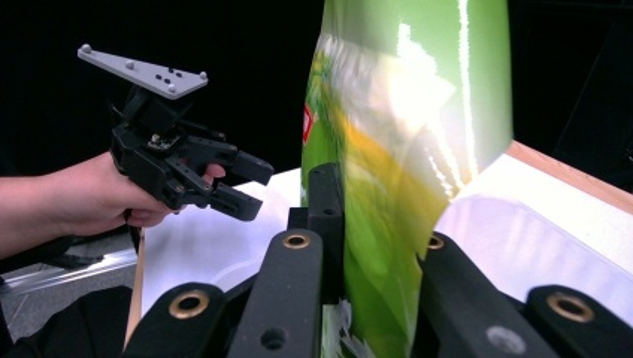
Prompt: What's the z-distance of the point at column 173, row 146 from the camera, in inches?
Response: It's 11.1 inches away.

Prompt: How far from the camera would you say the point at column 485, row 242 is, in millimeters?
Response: Around 263 millimeters.

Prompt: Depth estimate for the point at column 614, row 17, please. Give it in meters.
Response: Maybe 0.946 meters.

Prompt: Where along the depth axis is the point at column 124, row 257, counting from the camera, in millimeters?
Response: Somewhere near 1206 millimeters.

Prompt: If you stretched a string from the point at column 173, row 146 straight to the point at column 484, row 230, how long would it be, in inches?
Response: Around 10.6 inches.

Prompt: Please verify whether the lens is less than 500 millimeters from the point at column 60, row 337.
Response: Yes.

